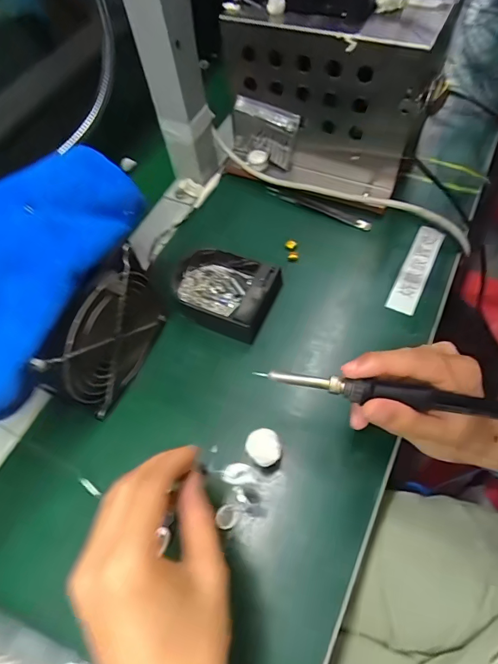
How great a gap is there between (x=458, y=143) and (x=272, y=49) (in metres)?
0.371

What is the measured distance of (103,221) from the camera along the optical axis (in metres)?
0.309

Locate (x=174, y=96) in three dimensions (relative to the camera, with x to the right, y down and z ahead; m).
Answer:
(-0.074, -0.236, 0.410)

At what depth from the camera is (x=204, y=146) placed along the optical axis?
1.628 feet

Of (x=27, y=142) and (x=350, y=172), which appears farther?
(x=27, y=142)

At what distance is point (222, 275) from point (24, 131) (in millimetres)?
364

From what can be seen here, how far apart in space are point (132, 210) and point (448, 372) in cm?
26.1

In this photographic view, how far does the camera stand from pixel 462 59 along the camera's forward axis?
434mm

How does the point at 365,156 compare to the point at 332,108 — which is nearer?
the point at 332,108

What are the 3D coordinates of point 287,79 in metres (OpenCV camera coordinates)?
(0.038, -0.254, 0.412)

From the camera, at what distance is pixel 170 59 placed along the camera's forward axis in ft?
1.236

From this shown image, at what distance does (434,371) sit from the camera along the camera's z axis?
280mm

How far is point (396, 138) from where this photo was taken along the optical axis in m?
0.417

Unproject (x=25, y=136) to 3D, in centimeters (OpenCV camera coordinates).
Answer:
(-30.3, -26.6, 55.7)

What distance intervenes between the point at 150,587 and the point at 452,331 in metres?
0.632

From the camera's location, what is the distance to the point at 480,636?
1.318 feet

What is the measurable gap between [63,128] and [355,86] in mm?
380

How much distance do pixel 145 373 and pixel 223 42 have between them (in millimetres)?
329

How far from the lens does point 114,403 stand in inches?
14.65

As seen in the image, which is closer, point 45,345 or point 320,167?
point 45,345

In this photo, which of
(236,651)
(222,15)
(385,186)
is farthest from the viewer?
(385,186)

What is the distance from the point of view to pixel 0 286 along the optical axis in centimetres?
26.0

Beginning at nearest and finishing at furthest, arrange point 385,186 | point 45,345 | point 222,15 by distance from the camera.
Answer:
1. point 45,345
2. point 222,15
3. point 385,186
